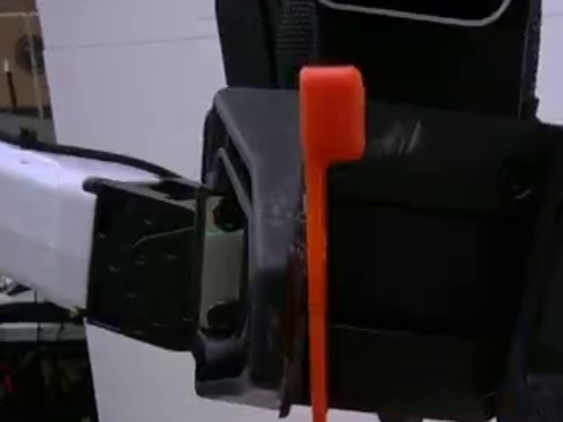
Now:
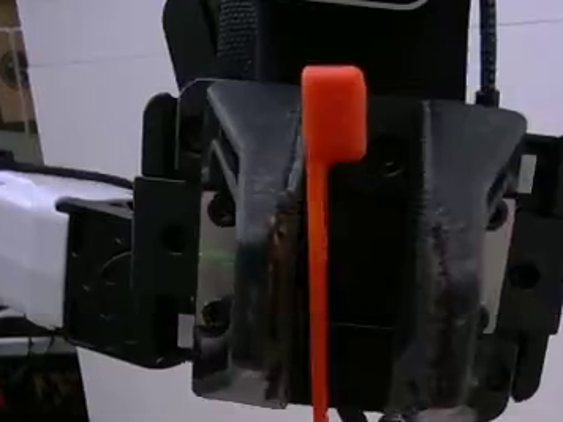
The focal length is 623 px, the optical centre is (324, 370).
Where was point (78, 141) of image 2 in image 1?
[92, 126]
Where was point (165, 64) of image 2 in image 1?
[182, 50]
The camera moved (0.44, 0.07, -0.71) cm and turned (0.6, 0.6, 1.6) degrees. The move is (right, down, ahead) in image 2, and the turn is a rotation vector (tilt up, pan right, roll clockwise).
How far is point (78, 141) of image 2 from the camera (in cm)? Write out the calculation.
Same point in image 1: (92, 126)
Lens distortion: small
Without the rotation = (92, 126) rotated by (-0.6, -0.6, -1.6) degrees = (79, 139)
Parallax in y = 139 − 141 = -2 px, too small to triangulate
Depth by eye ≈ 76.0 cm
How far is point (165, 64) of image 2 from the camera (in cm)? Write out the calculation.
Same point in image 1: (182, 50)
Lens distortion: small
Without the rotation = (182, 50) rotated by (-0.6, -0.6, -1.6) degrees = (167, 62)
Parallax in x = 167 − 165 = 2 px, too small to triangulate
Depth by eye ≈ 73.0 cm
